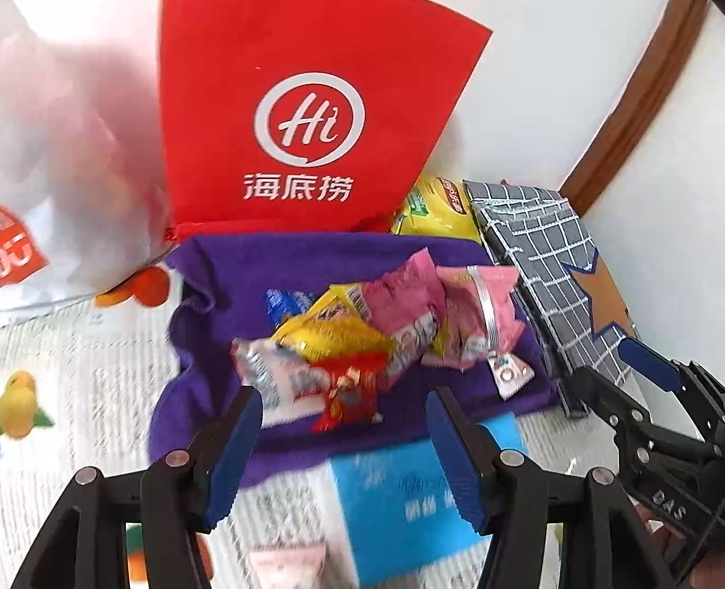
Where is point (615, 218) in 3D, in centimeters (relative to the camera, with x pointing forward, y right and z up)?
(50.8, 50.7, 15.7)

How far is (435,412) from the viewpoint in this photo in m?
0.106

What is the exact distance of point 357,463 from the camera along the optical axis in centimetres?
18.1

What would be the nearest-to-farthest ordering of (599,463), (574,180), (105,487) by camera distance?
(105,487) → (599,463) → (574,180)

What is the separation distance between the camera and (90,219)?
0.184 metres

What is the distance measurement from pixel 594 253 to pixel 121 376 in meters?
0.661

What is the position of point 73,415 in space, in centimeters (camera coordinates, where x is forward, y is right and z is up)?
(17.7, -23.1, -9.5)

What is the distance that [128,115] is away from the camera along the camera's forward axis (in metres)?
0.235

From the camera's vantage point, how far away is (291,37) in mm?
164

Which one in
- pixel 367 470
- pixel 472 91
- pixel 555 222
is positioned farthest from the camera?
pixel 555 222

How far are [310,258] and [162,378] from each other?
180mm

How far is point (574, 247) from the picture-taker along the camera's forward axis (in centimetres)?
45.6

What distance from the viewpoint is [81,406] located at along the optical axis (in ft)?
0.606

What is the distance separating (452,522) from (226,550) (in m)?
0.156

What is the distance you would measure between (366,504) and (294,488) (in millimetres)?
70

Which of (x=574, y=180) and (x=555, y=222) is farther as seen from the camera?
(x=574, y=180)

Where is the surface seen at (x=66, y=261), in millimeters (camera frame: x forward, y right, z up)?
(183, -232, 30)

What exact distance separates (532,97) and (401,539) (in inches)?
21.18

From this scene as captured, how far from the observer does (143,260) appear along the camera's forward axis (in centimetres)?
26.9

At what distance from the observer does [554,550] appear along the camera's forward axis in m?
0.212

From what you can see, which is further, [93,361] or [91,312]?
[91,312]

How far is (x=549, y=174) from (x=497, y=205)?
0.735 feet

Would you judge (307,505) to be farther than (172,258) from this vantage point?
No
